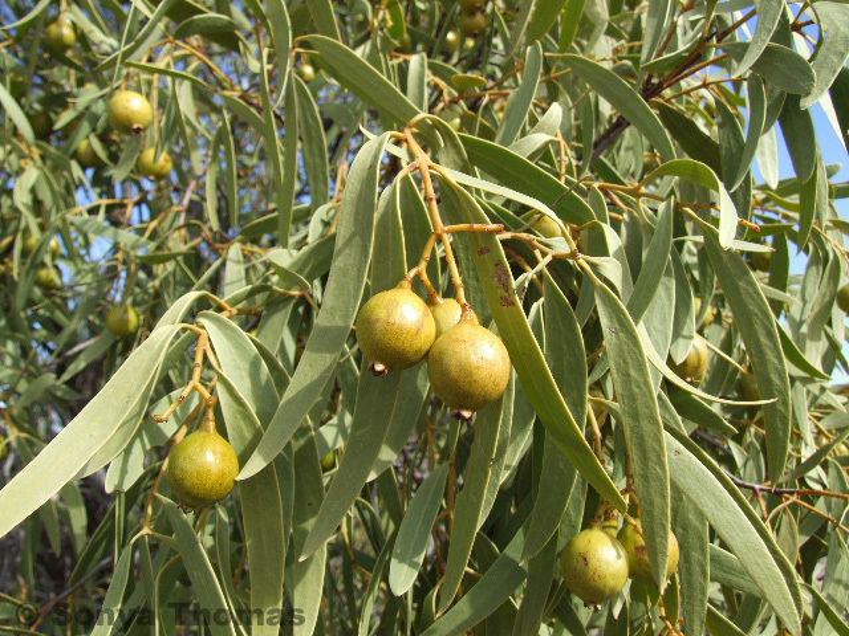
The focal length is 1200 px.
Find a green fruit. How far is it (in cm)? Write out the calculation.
Location: (468, 367)
Opposite edges: (467, 419), (470, 318)
Size in the image = sqrt((470 - 467)^2 + (419 - 318)^2) = 101 px
Real size ≈ 2.4 cm
Distance = focal length * real size / size in the image = 1200 * 2.4 / 101 = 28.5 cm
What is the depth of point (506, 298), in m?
0.294
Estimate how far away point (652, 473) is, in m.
0.295
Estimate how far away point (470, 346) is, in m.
0.286
